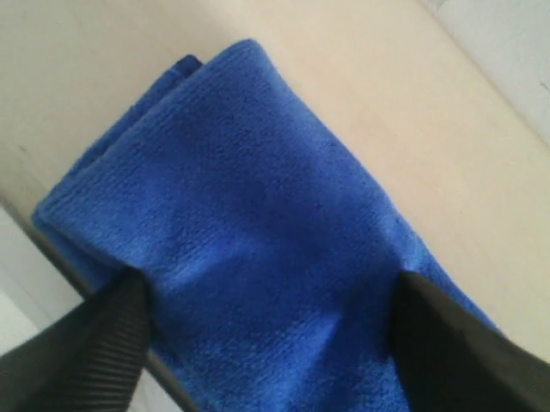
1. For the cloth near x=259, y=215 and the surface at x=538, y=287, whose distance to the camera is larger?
the surface at x=538, y=287
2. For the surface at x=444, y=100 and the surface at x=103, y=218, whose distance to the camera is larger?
the surface at x=444, y=100
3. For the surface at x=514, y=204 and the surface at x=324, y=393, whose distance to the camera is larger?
the surface at x=514, y=204
